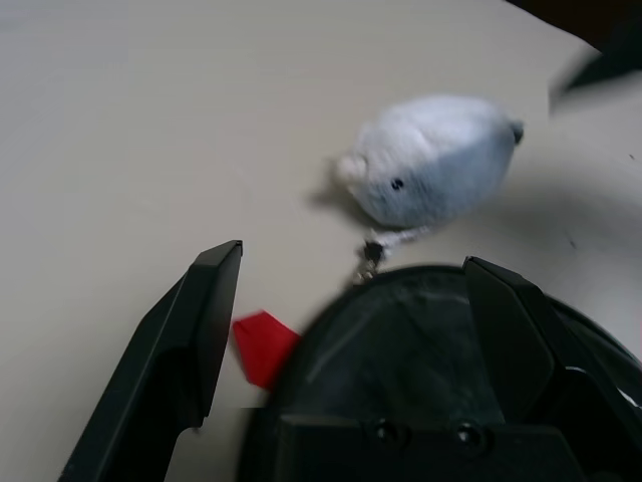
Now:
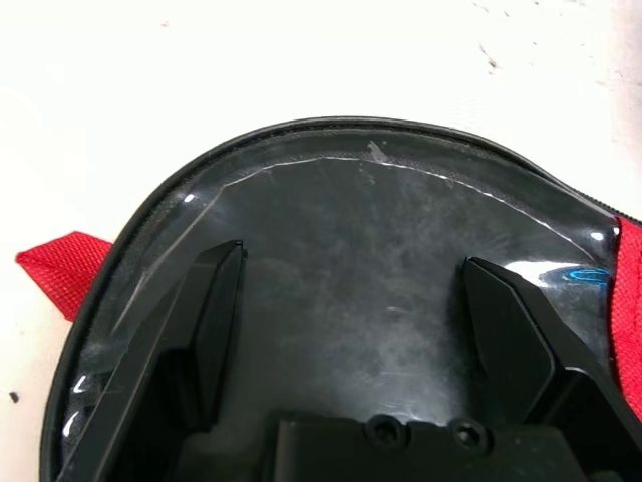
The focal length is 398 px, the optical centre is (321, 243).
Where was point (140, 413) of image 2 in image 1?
on the gripper
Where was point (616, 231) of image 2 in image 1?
out of view
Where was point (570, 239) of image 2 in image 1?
out of view
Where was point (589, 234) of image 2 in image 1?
out of view
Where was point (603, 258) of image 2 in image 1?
out of view
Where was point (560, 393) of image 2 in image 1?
on the gripper
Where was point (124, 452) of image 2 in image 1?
on the gripper
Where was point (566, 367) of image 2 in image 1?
on the gripper
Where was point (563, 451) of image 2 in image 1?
on the gripper
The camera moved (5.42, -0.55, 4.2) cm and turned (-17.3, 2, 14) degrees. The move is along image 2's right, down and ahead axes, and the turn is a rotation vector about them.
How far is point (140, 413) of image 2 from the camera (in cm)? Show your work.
In image 1: it moves with the camera, so can't triangulate
Depth ≈ 6.6 cm
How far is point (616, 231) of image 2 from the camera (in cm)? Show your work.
In image 1: out of view, so can't triangulate
Depth ≈ 13.4 cm
